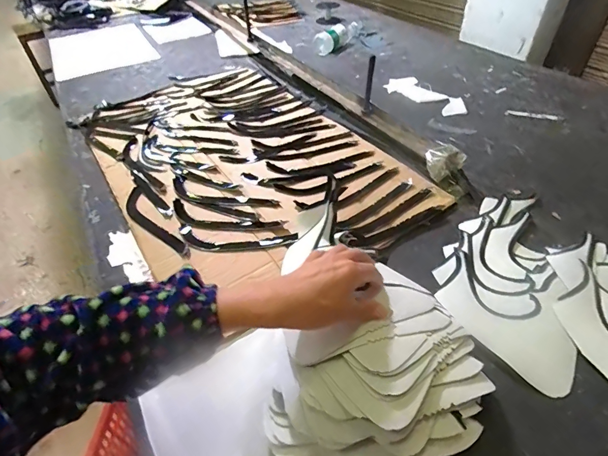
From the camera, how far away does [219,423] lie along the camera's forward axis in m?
0.40

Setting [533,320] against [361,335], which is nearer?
[361,335]

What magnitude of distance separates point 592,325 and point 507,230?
17.8 cm

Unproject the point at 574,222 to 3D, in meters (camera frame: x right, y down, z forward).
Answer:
(0.446, -0.009, 0.606)

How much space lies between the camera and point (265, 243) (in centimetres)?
58.1

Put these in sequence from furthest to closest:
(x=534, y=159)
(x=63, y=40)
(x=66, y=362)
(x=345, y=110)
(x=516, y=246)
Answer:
(x=63, y=40), (x=345, y=110), (x=534, y=159), (x=516, y=246), (x=66, y=362)

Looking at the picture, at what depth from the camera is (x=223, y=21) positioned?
1.53m

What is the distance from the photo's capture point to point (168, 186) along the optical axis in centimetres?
69.9

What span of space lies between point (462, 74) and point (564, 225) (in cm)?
68.2

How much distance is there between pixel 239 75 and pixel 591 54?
1.93m

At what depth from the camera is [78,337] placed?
26.7 cm

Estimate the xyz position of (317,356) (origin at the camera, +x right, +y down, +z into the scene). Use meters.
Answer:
(0.013, 0.123, 0.352)

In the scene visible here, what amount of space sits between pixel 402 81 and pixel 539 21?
1421mm

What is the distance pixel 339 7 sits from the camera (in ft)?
5.11

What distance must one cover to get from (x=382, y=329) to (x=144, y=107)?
87.8 cm

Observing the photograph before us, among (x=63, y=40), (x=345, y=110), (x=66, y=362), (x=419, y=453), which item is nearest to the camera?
(x=66, y=362)

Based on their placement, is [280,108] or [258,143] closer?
[258,143]

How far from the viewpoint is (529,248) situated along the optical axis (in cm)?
55.8

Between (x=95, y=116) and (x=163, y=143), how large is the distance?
276 millimetres

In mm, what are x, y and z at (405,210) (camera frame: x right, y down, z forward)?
(173, -29, 626)

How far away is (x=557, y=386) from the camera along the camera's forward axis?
413 mm

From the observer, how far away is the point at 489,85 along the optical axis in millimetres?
1029

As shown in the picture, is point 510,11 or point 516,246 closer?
point 516,246
